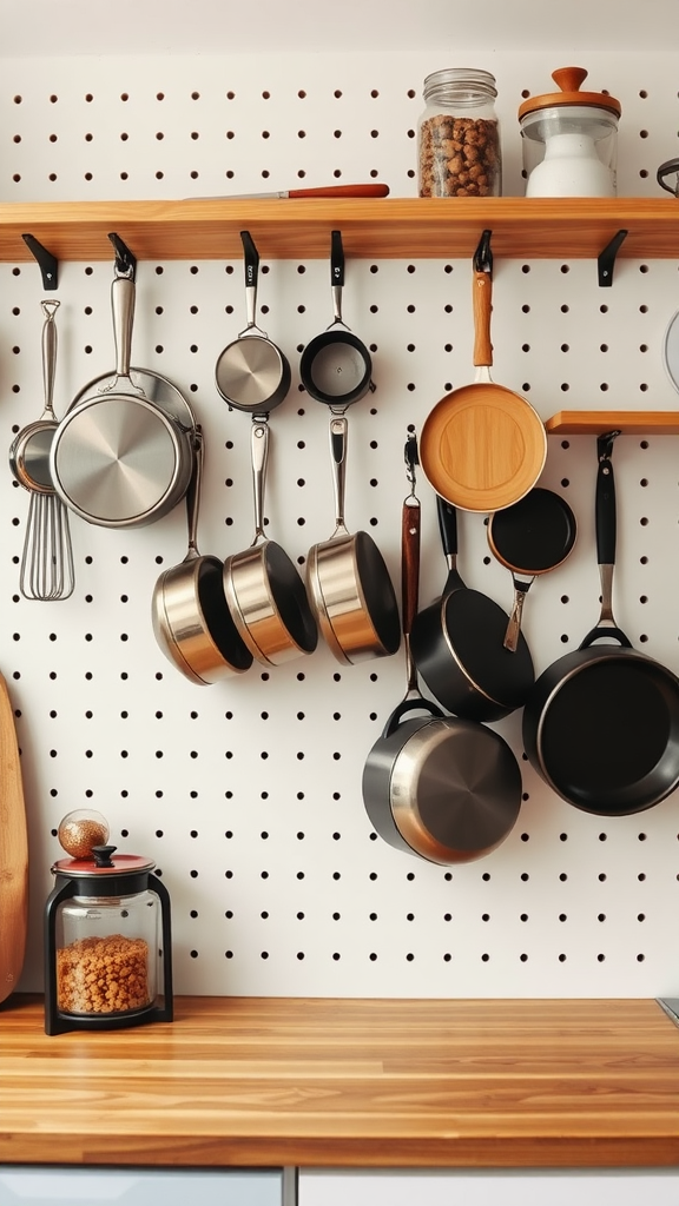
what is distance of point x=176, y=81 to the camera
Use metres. 1.82 m
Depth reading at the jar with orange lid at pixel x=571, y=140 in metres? 1.70 m
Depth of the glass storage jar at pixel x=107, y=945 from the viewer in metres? 1.72 m
